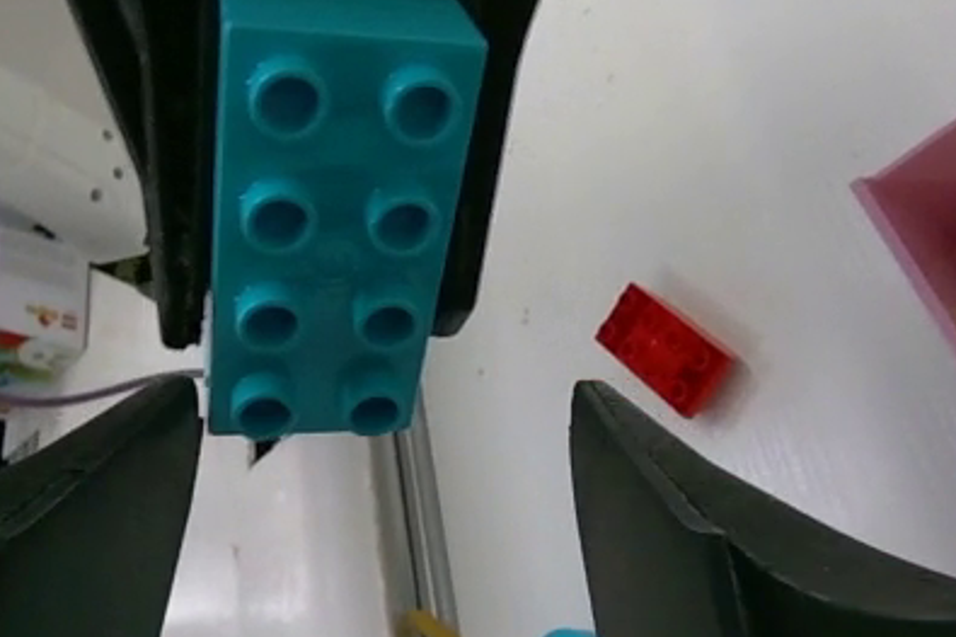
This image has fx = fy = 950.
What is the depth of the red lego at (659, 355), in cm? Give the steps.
Real size ≈ 3.1 cm
Opposite edges: (642, 378), (686, 321)
Size in pixels = √((686 − 642)² + (378 − 321)²) = 72 px
Distance = focal length × real size / size in pixels = 950 × 3.1 / 72 = 40.9 cm
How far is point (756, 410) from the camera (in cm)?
38.2
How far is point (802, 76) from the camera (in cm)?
40.9
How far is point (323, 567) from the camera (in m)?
0.56
